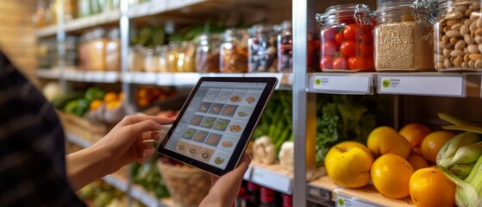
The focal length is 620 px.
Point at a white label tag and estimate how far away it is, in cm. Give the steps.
Position in the image: (422, 84)
Edge pixels: (378, 84), (465, 85)
Size in pixels = sqrt((465 - 378)**2 + (85 - 84)**2) = 87 px
Physical size ~ 15.7 cm
Depth = focal length * physical size / size in pixels = 620 * 15.7 / 87 = 111.9 cm
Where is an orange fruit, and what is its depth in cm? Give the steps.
Position in the image: (391, 176)
Edge pixels: (384, 155), (400, 197)
Size in pixels = sqrt((400 - 384)**2 + (197 - 155)**2) = 45 px
Physical size ~ 8.9 cm
Depth = focal length * physical size / size in pixels = 620 * 8.9 / 45 = 122.6 cm
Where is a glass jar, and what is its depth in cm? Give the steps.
Position in the image: (346, 38)
Edge pixels: (346, 4), (346, 71)
Size in pixels = 71 - 4 = 67 px
Physical size ~ 13.7 cm
Depth = focal length * physical size / size in pixels = 620 * 13.7 / 67 = 126.8 cm
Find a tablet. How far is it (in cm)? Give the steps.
Position in the image: (217, 122)
Edge pixels: (178, 159), (275, 78)
Size in pixels = sqrt((275 - 178)**2 + (159 - 78)**2) = 126 px
Physical size ~ 23.0 cm
Depth = focal length * physical size / size in pixels = 620 * 23.0 / 126 = 113.2 cm
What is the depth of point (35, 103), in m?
0.87
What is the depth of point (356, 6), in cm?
128.3
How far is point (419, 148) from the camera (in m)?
1.36
